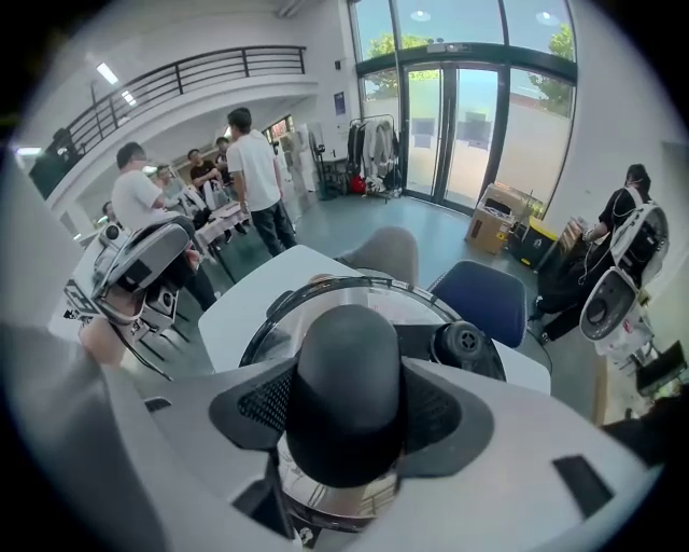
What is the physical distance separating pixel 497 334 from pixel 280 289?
90.9 cm

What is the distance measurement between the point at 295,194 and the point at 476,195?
4.65m

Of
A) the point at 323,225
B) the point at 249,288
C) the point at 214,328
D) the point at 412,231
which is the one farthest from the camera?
the point at 323,225

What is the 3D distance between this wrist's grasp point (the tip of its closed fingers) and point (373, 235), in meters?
0.94

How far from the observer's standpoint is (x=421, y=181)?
3.17 metres

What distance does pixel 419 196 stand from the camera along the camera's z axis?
3.38 metres

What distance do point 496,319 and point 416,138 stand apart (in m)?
3.83

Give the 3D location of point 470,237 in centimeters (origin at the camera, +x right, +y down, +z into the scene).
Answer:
(191.3, -67.4, 217.3)

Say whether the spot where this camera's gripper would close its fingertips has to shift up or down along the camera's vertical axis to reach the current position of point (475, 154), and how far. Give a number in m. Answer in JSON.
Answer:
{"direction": "up", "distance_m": 2.282}

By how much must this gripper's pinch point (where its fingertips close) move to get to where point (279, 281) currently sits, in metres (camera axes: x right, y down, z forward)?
(-0.319, -0.046, 0.616)

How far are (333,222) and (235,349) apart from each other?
2928 mm

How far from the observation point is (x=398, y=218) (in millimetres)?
2928

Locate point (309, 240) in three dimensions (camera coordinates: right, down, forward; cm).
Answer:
(-69.1, -68.5, 273.3)

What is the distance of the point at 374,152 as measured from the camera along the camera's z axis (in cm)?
279.2

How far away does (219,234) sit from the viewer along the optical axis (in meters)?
1.59

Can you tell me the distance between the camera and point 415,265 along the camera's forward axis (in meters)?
0.81

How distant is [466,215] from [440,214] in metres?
0.60

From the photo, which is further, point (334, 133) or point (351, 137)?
point (334, 133)

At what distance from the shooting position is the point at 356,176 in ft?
12.42

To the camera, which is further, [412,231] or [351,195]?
[351,195]

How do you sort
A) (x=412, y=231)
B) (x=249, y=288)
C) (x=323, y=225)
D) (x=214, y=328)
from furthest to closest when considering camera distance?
1. (x=323, y=225)
2. (x=412, y=231)
3. (x=249, y=288)
4. (x=214, y=328)

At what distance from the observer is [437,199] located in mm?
3124

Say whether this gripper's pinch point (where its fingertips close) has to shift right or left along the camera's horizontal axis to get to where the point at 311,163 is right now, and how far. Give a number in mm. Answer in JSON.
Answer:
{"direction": "left", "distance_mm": 1114}

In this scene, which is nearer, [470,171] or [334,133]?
[470,171]

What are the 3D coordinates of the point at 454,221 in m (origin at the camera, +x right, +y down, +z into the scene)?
(2.022, -1.132, 2.707)

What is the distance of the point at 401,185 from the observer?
11.381ft

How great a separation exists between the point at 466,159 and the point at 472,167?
0.19m
